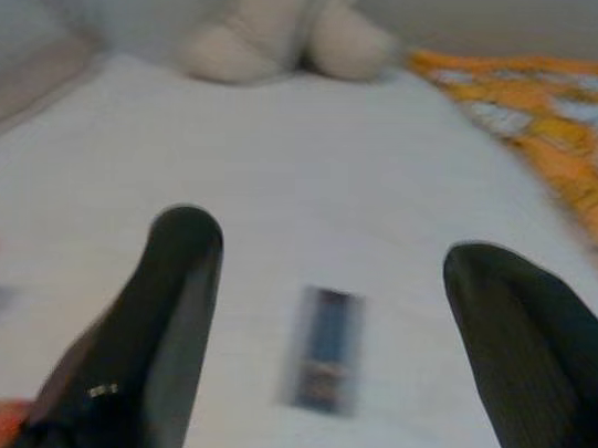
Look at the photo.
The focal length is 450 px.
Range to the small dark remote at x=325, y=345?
About 36.1 centimeters.
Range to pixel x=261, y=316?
About 38.3 centimeters.
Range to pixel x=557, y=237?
About 50.9 centimeters.
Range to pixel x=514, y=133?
About 74.0 centimeters.
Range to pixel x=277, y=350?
About 35.4 centimeters.
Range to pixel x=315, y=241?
About 48.0 centimeters.
